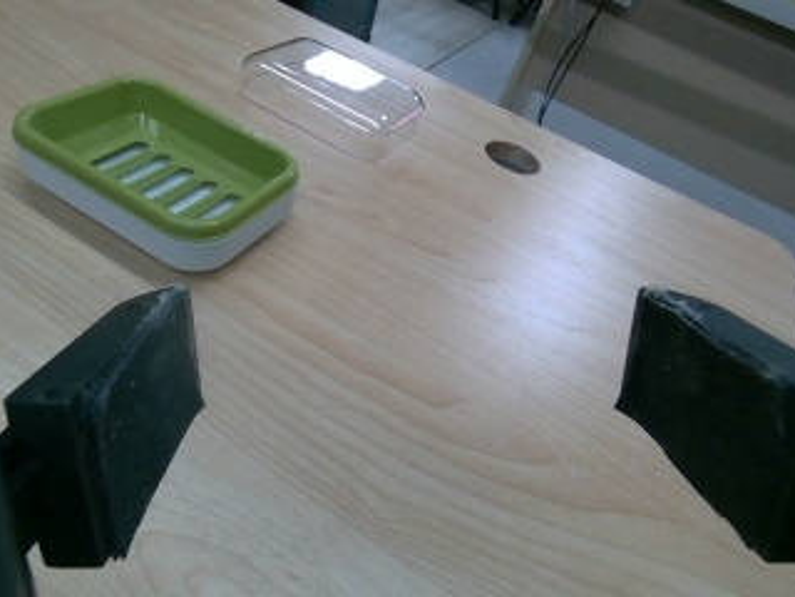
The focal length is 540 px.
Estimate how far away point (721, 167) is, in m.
1.423
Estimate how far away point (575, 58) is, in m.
1.376
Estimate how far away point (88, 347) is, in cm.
7.3
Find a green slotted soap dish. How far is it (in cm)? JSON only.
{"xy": [160, 167], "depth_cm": 30.9}
